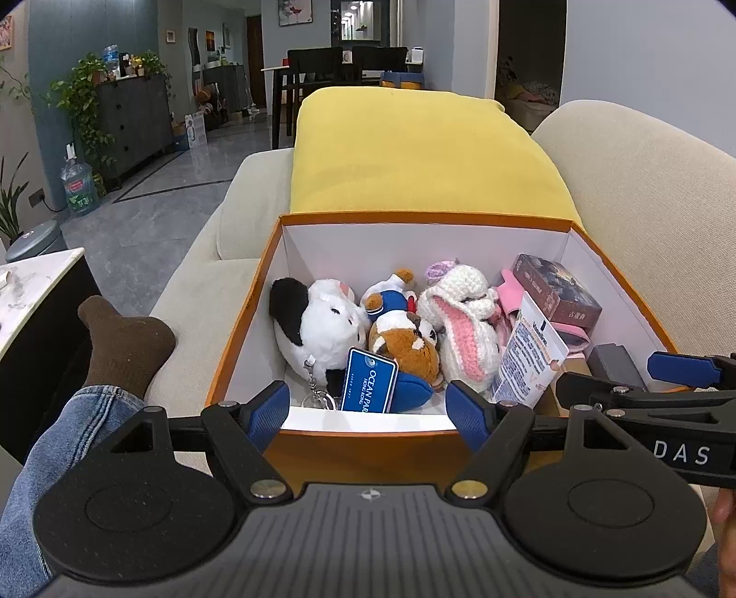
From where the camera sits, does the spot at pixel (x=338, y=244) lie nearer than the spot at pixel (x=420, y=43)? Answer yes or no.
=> Yes.
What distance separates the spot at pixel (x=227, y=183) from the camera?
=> 1.72 metres.
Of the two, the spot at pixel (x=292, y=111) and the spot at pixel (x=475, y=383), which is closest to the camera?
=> The spot at pixel (x=475, y=383).
